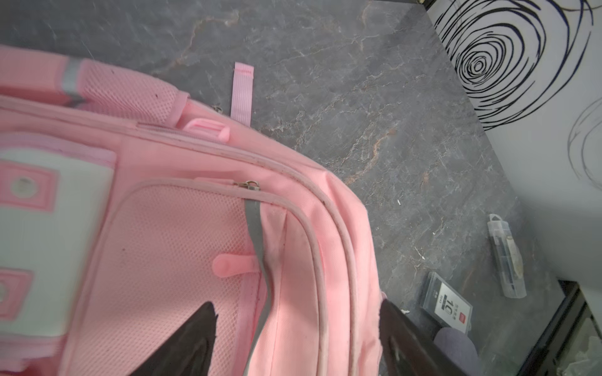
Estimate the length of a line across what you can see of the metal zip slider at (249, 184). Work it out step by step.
True span ≈ 2.1 cm
Edges: (234, 183), (259, 186)
Span in the image = √((259 − 234)² + (186 − 183)²) = 25 px
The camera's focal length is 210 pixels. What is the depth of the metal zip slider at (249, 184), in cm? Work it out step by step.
Depth = focal length × true span / span in the image = 210 × 2.1 / 25 = 17.6 cm
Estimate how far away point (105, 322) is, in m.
0.134
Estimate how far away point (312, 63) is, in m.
0.346
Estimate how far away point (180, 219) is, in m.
0.155
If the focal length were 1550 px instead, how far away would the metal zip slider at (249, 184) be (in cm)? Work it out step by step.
Depth = focal length × true span / span in the image = 1550 × 2.1 / 25 = 130.2 cm
